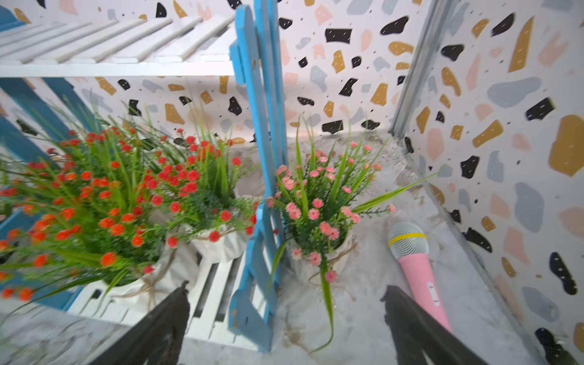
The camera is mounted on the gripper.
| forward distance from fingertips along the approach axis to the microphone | 12.9 cm. |
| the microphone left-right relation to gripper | Right. |
